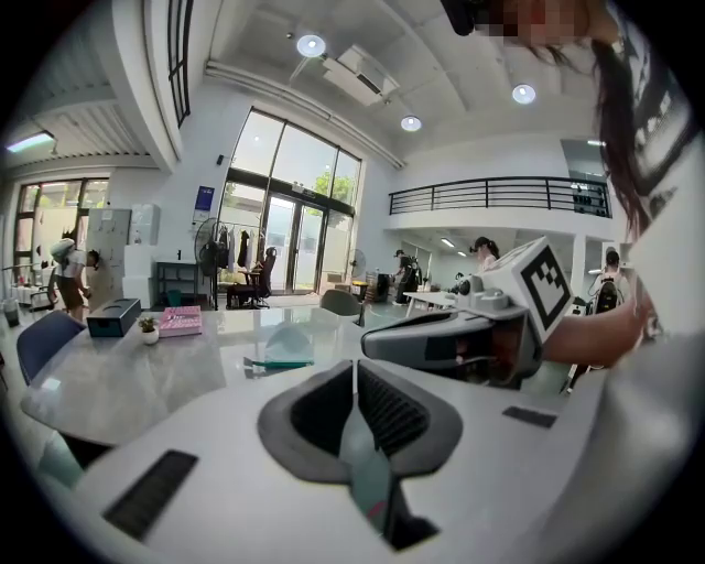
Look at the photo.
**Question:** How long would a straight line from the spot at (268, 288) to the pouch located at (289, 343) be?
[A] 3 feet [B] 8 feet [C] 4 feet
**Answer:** [B] 8 feet

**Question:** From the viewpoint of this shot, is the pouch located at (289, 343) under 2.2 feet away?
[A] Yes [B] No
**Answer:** [A] Yes

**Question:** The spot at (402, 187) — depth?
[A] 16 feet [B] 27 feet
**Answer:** [A] 16 feet

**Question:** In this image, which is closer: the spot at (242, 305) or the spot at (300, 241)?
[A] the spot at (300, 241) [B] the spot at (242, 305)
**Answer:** [B] the spot at (242, 305)

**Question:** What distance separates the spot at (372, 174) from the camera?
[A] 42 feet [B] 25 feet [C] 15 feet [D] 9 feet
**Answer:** [C] 15 feet

